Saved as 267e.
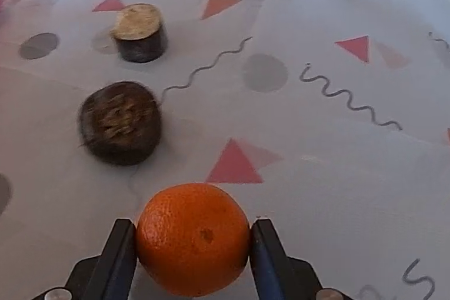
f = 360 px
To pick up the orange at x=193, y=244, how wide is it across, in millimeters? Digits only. 37
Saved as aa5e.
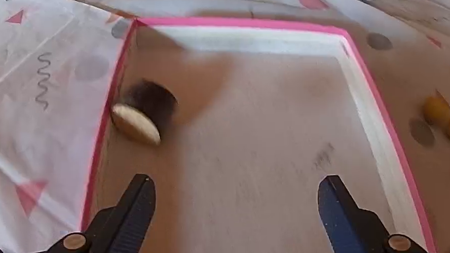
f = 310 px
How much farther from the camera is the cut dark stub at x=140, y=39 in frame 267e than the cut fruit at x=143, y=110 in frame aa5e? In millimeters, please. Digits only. 29
